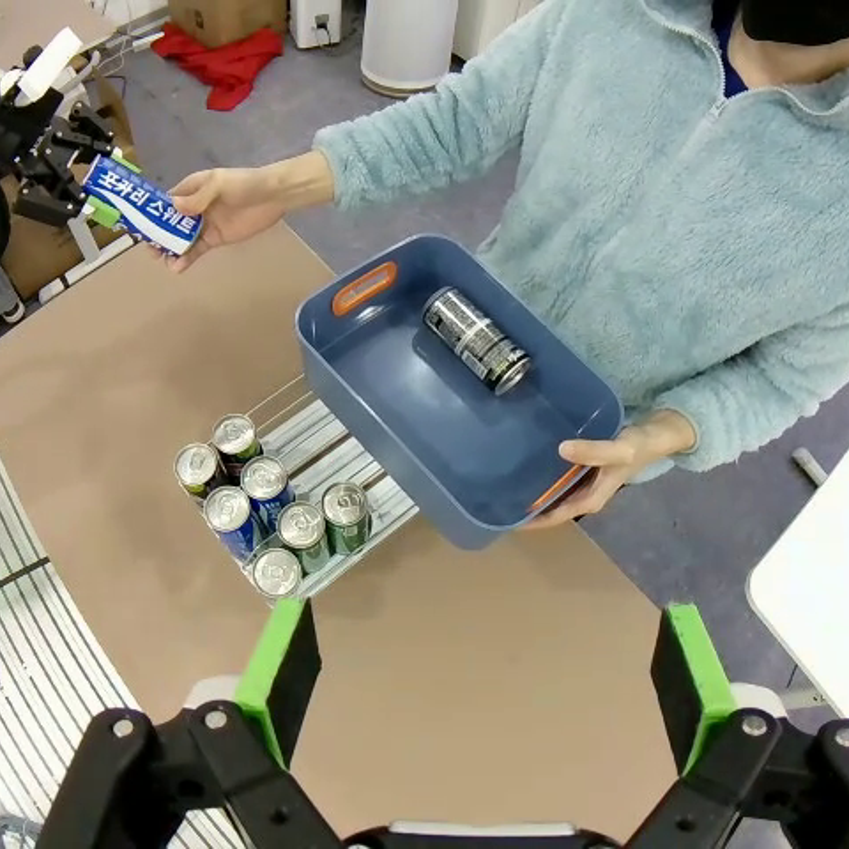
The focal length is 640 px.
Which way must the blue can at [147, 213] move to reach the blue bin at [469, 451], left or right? right
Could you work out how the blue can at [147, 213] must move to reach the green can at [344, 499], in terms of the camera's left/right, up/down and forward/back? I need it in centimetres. 16.6 to the right / 27.7 down / 15.8 forward
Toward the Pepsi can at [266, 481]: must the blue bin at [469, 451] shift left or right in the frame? left
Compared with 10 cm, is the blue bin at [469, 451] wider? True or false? true
